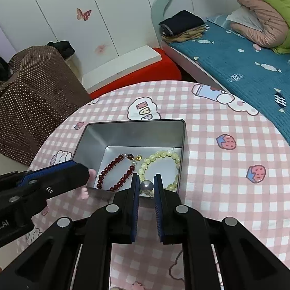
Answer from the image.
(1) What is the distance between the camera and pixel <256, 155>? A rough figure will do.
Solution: 0.19 m
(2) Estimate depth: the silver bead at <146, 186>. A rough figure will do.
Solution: 0.13 m
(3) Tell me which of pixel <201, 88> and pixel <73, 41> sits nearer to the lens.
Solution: pixel <201, 88>
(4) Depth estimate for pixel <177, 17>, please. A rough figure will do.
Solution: 0.91 m
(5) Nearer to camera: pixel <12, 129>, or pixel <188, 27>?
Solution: pixel <12, 129>
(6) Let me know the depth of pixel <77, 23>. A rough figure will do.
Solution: 0.87 m
